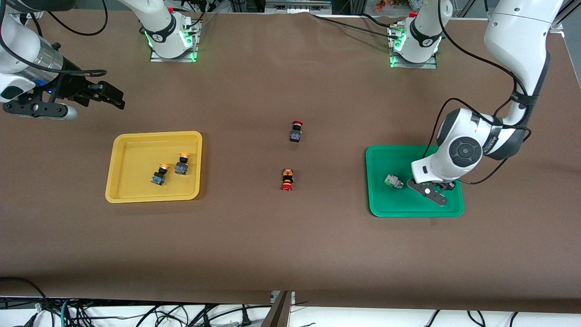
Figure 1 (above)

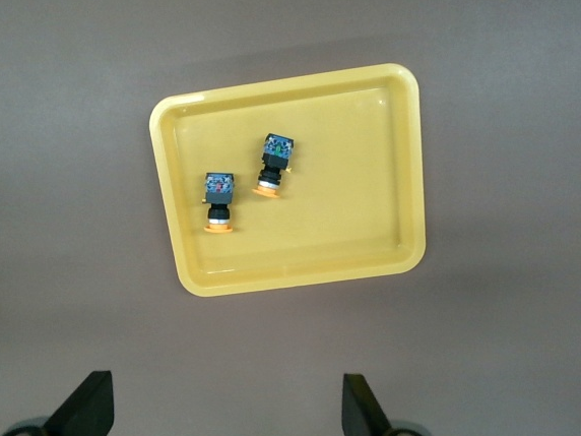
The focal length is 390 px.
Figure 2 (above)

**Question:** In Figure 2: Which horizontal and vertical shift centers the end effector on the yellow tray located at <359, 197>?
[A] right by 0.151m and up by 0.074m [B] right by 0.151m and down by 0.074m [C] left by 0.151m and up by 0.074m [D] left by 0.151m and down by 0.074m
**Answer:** [A] right by 0.151m and up by 0.074m

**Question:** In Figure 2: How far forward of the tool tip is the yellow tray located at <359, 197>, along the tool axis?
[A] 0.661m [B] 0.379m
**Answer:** [B] 0.379m

